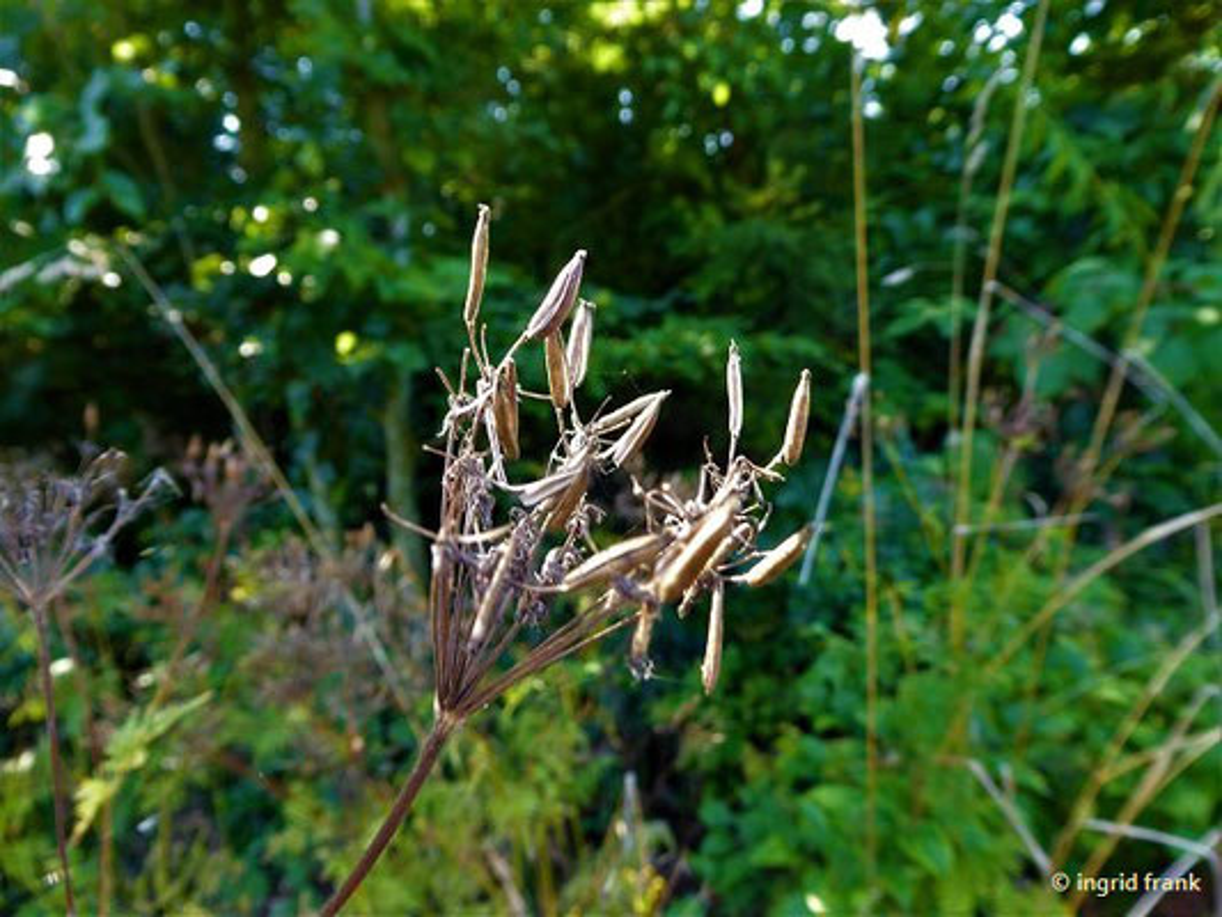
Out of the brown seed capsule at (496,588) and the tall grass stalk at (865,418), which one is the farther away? tall grass stalk
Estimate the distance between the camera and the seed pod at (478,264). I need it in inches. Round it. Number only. 4
